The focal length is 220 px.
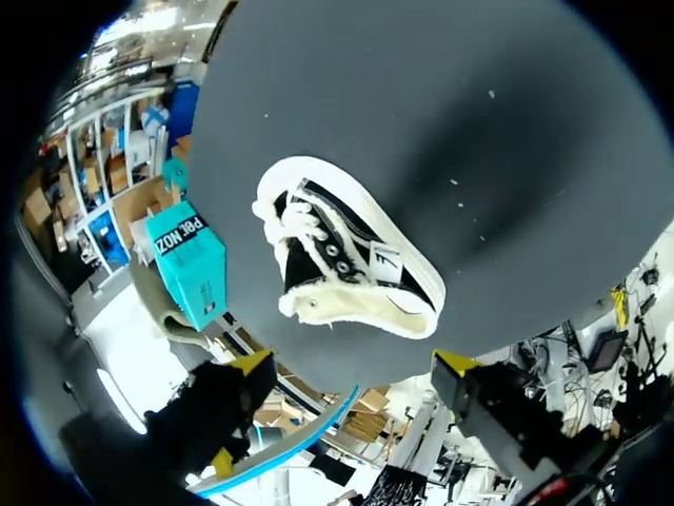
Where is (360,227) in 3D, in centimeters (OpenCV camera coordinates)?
(0.9, -4.1, 21.0)

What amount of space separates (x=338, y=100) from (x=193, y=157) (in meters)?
0.40

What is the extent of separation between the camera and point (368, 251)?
0.20m

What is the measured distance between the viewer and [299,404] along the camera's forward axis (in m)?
1.20

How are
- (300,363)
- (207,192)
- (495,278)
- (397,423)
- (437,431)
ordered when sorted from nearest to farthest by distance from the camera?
(495,278)
(207,192)
(300,363)
(437,431)
(397,423)

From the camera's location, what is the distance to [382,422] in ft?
8.13

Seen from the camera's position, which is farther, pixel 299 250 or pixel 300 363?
pixel 300 363

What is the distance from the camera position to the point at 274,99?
21.0cm

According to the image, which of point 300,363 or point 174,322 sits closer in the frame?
point 300,363

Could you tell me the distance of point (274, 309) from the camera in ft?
1.61

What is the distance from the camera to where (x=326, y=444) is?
2293 mm

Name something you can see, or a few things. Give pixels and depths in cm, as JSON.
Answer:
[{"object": "shoe", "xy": [342, 264], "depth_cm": 18.5}]

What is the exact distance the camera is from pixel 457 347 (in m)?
0.28

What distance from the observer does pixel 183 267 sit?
379 millimetres

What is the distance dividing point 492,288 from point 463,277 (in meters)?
0.04

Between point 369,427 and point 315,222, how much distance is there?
3056 mm

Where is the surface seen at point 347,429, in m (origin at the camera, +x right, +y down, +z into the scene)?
(-0.057, 2.201, 2.472)

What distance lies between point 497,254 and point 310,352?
1.561 ft
